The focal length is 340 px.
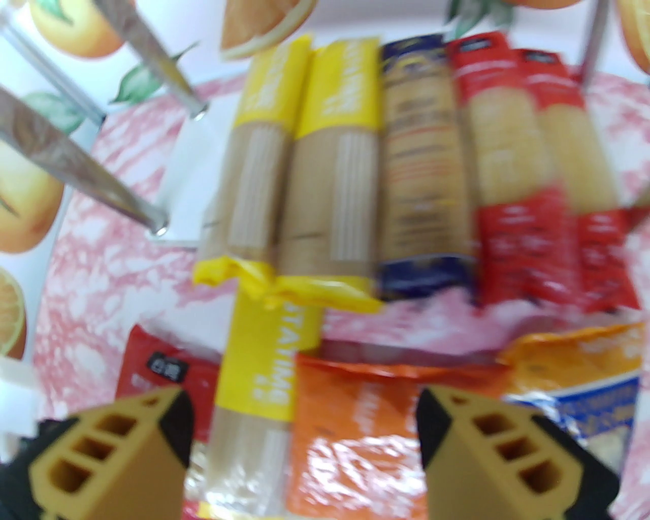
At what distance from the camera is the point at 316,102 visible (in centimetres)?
29.5

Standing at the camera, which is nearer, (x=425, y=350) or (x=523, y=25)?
(x=425, y=350)

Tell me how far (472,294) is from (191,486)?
31.5 centimetres

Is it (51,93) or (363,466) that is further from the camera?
(51,93)

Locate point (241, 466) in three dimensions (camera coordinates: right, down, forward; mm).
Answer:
(-56, 197, 249)

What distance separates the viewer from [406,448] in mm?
207

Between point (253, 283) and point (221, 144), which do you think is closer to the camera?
point (253, 283)

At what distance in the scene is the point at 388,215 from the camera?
0.759 ft

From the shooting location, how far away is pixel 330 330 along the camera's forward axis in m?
0.311

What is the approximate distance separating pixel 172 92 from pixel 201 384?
1.060 ft

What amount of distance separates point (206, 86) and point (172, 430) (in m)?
0.570

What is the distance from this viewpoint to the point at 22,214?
19.83 inches

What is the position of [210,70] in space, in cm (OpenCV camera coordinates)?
(-16.7, -31.4, 53.0)

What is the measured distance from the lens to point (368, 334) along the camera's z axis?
0.299 m

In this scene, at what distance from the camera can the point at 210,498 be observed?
0.776 feet

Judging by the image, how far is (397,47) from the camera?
0.966 ft

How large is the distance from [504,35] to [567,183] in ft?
0.609
